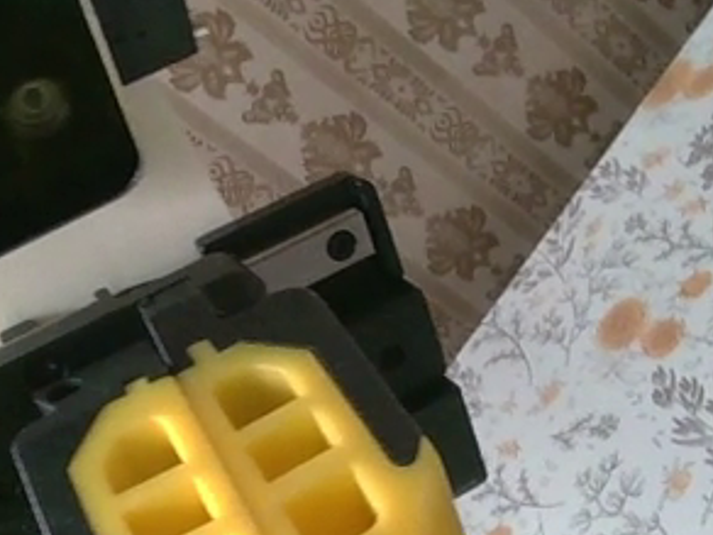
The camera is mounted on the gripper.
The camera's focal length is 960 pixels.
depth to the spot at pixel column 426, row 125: 31.7 in
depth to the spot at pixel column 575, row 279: 27.9 in
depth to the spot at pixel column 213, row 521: 4.7 in
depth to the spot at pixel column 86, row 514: 4.9 in
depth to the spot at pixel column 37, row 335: 6.2 in
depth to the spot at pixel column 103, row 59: 5.2 in
